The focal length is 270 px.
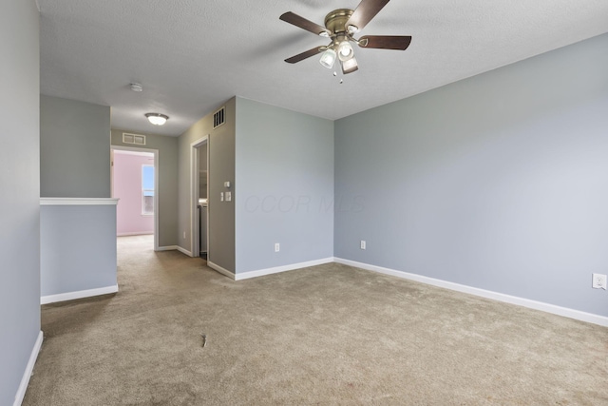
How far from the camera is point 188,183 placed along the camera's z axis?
5441mm

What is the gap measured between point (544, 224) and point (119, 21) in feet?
13.5

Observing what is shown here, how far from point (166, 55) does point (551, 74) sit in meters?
3.67

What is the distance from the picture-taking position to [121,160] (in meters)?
8.11

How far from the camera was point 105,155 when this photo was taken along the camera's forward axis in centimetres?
407

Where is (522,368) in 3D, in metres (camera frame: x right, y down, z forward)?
(1.40, 1.06, 1.73)

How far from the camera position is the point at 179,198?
596 cm

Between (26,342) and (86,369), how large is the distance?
37cm

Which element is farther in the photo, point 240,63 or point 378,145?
point 378,145

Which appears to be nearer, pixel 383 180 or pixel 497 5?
pixel 497 5

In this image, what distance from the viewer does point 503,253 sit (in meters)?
2.86

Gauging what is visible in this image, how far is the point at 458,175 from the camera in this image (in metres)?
3.21

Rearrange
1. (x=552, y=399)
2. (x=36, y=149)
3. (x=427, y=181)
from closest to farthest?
(x=552, y=399)
(x=36, y=149)
(x=427, y=181)

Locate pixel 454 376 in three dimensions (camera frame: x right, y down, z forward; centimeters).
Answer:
(92, 106, 166)

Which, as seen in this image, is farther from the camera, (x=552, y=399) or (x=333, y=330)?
(x=333, y=330)

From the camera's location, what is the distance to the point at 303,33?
7.57 feet

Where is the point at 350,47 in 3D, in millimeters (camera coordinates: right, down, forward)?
(352, -1189, 2070)

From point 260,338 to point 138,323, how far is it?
1.14m

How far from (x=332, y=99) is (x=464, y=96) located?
161 cm

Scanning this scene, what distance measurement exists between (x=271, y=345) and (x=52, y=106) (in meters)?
4.36

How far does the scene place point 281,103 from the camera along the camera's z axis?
3971 millimetres

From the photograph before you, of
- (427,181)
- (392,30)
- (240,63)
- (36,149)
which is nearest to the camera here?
(36,149)

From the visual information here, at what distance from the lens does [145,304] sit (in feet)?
9.16
